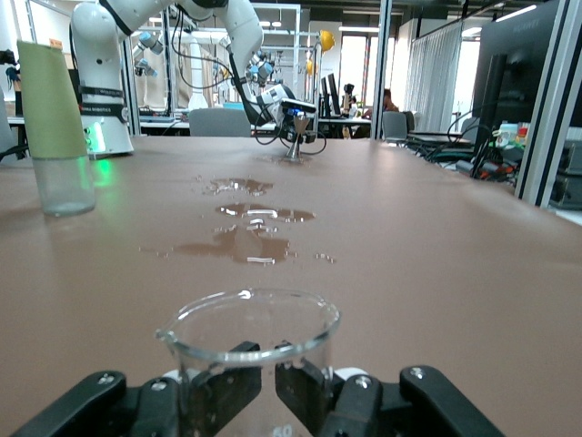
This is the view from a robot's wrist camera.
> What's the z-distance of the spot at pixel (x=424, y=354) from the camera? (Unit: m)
Approximately 0.250 m.
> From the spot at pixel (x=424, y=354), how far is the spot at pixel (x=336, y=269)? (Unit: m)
Approximately 0.141 m.
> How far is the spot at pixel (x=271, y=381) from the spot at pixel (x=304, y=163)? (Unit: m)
Approximately 0.947 m.
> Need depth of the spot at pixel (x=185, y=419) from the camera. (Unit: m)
Approximately 0.089 m.
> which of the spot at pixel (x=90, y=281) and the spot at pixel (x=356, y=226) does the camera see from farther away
The spot at pixel (x=356, y=226).
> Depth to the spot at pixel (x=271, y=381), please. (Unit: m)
Approximately 0.102 m.
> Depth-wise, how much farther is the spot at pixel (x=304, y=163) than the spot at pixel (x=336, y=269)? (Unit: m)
Approximately 0.649 m.
